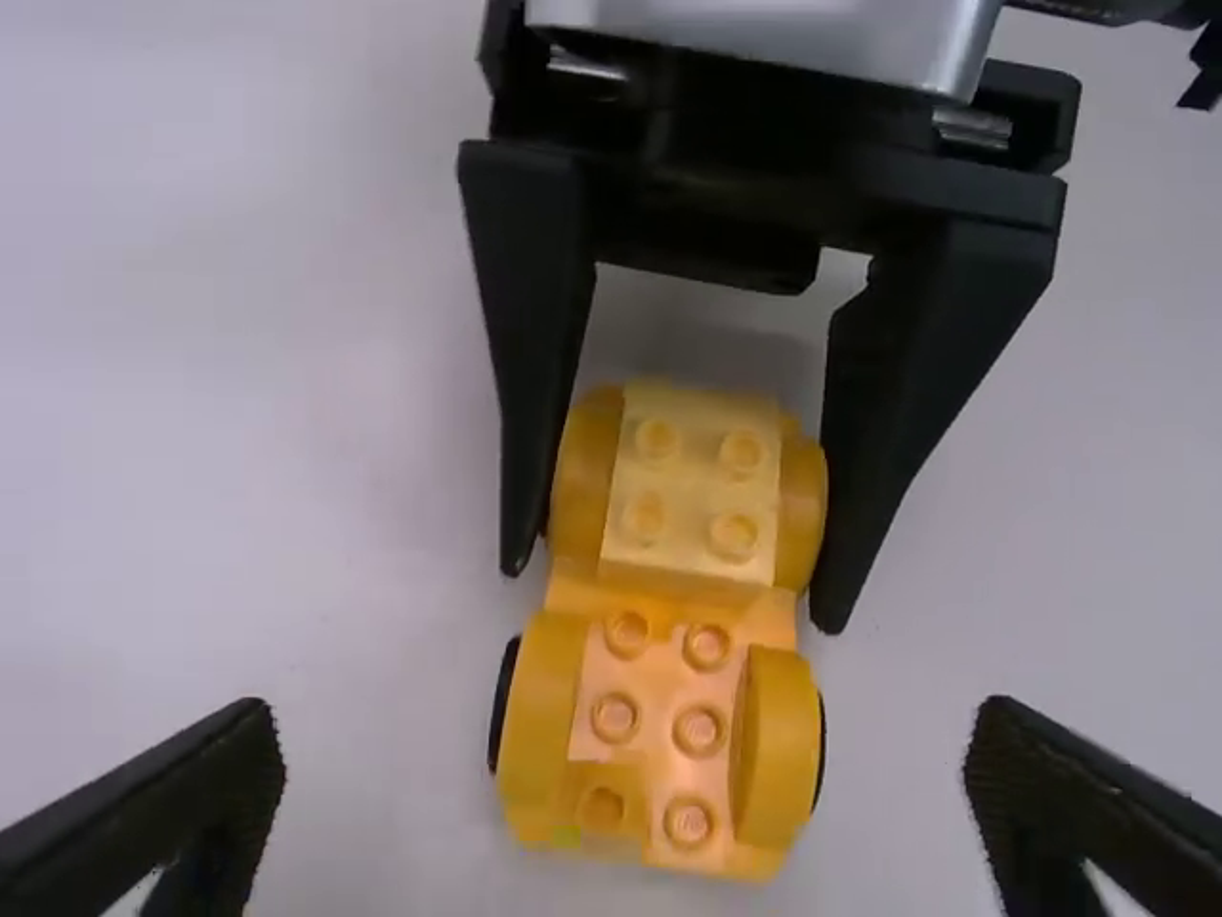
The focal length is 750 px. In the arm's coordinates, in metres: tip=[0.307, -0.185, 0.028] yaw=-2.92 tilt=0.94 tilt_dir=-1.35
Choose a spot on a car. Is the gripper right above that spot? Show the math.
Car: at (669, 598)
Spot straight below the gripper: (628, 770)
Gap right in the image ≈ 0.008 m
Gap up in the image ≈ 0.031 m
Image right, in the arm's axes = (cos(yaw), sin(yaw)) = (cos(-2.92), sin(-2.92)) = (-0.976, -0.220)
Image up, in the arm's axes = (-sin(yaw), cos(yaw)) = (0.220, -0.976)
Move = gap right × image right + gap up × image up = 0.008 × (-0.976, -0.220) + 0.031 × (0.220, -0.976) = (-0.001, -0.032) m
Target = tip + move = (0.307, -0.185) + (-0.001, -0.032) = (0.306, -0.217) m
Length of the move = √((-0.001)² + (-0.032)²) = 0.032 m
Lined up (within 0.02 m)? 0.032 ≥ 0.02, so no
